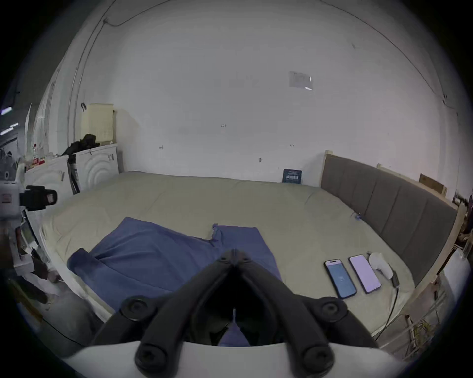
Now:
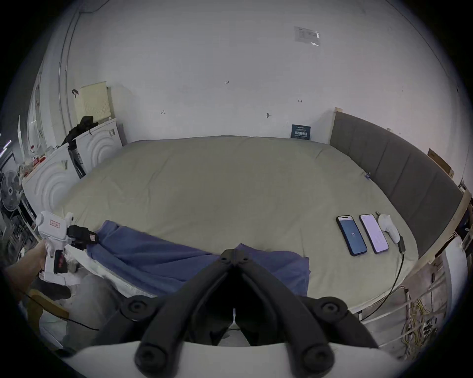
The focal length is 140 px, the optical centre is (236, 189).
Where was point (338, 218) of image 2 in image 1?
[326, 263]
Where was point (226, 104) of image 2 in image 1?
[221, 147]
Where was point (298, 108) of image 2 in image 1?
[290, 153]
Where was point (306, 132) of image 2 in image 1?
[297, 176]
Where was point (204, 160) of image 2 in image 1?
[194, 201]
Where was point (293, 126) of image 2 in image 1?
[285, 170]
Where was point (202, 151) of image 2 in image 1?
[193, 192]
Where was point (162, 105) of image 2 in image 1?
[161, 140]
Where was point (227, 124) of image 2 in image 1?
[220, 166]
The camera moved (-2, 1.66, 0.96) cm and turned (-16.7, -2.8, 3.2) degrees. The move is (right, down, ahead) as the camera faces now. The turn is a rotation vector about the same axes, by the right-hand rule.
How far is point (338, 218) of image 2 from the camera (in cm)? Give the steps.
Same point in image 1: (326, 263)
Lens distortion: too large to triangulate
Depth ≈ 38.1 cm
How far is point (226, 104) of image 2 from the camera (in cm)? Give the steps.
Same point in image 1: (221, 147)
Lens distortion: too large to triangulate
Depth ≈ 103.4 cm
